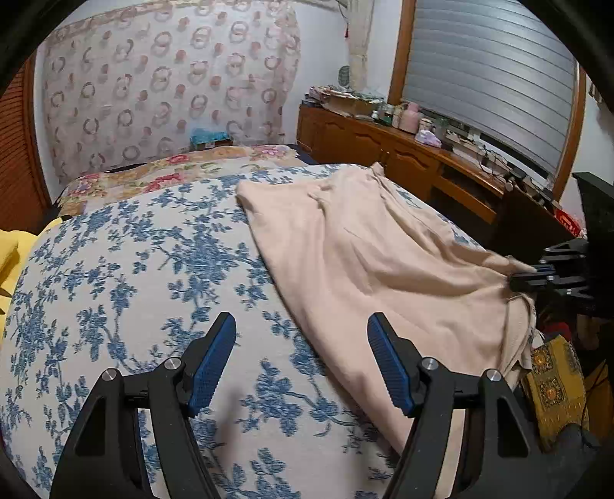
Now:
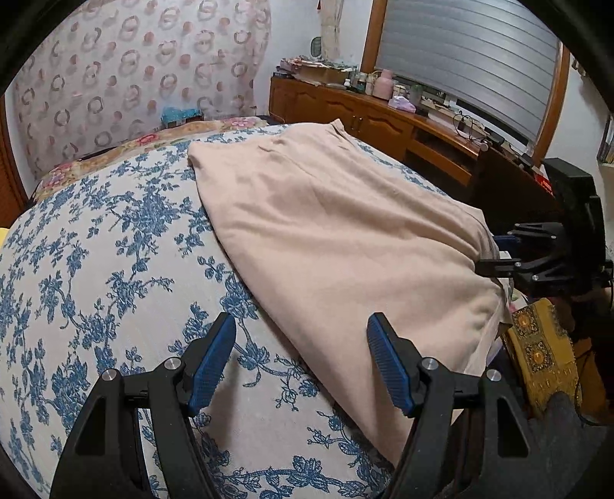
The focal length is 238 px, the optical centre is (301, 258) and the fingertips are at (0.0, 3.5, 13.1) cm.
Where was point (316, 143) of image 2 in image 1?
[359, 190]
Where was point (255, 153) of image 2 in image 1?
[303, 198]
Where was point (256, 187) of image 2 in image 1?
[309, 238]
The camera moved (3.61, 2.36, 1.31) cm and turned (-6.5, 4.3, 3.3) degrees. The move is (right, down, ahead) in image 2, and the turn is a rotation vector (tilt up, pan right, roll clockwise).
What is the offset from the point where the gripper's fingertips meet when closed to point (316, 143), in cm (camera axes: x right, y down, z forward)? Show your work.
In image 1: (359, 190)
Lens distortion: too large to triangulate
Estimated depth ≈ 28.4 cm
Right of the camera ≈ 1.9 cm
Down from the camera ≈ -14.9 cm
Offset = (right, down, depth) − fingertips = (1.9, -14.9, 28.4) − (0.0, 3.5, 13.1) = (1.9, -18.4, 15.3) cm
Is that point where the fingertips would close? no
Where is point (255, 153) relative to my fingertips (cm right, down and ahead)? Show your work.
In image 1: (303, 198)
Lens distortion: too large to triangulate
Estimated depth ≈ 27.4 cm
Right of the camera ≈ -5.9 cm
Down from the camera ≈ -13.1 cm
Offset = (right, down, depth) − fingertips = (-5.9, -13.1, 27.4) − (0.0, 3.5, 13.1) = (-5.9, -16.6, 14.3) cm
Is that point where the fingertips would close? no
